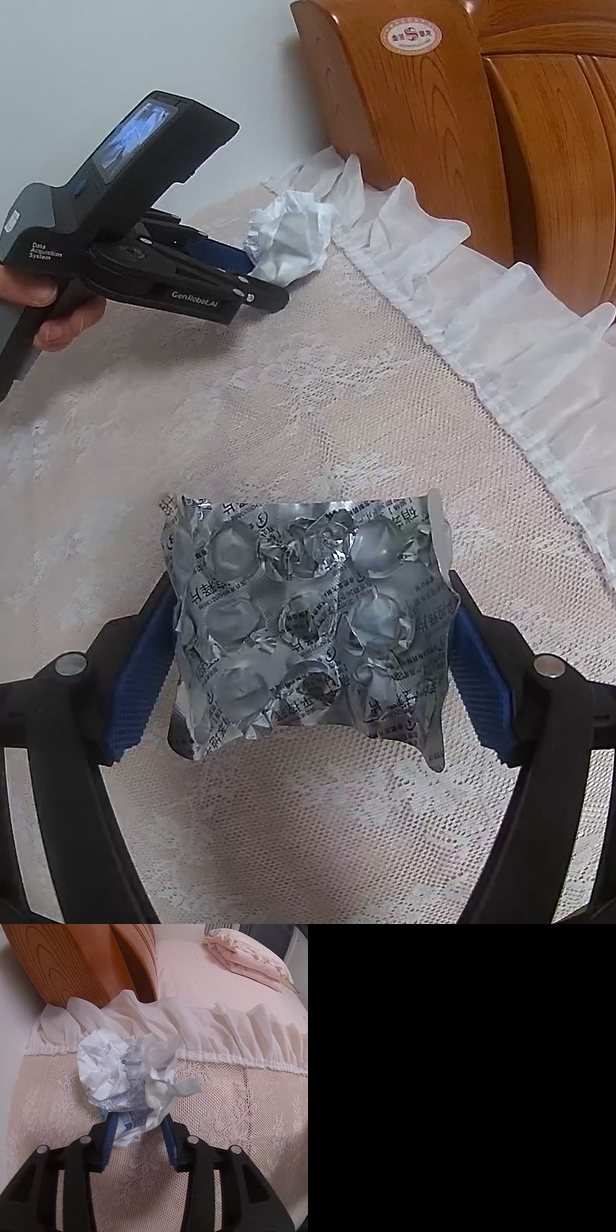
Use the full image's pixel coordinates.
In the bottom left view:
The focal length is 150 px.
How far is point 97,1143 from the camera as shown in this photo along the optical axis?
0.07 m

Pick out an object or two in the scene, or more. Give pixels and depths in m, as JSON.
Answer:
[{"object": "crumpled paper wad", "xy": [127, 1076], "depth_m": 0.104}]

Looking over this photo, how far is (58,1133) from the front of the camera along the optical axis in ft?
0.38

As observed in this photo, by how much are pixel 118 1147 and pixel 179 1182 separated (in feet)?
0.21

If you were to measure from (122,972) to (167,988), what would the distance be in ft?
1.73

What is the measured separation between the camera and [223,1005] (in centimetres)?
16.9

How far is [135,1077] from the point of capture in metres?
0.10

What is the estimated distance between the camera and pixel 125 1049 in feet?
0.39

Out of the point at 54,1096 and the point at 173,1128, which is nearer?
the point at 173,1128

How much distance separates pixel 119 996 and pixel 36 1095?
0.512 feet

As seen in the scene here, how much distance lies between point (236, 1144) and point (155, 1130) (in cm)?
8.5

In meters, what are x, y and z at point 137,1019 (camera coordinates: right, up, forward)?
(-0.017, 0.064, 0.152)

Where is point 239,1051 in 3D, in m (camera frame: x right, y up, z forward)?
(0.102, 0.031, 0.150)

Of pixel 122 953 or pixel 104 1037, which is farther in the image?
pixel 122 953

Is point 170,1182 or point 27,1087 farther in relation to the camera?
point 27,1087

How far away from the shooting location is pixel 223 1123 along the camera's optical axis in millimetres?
126

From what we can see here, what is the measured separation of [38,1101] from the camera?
12.6 cm

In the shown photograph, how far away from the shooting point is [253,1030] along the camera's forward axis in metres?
0.16
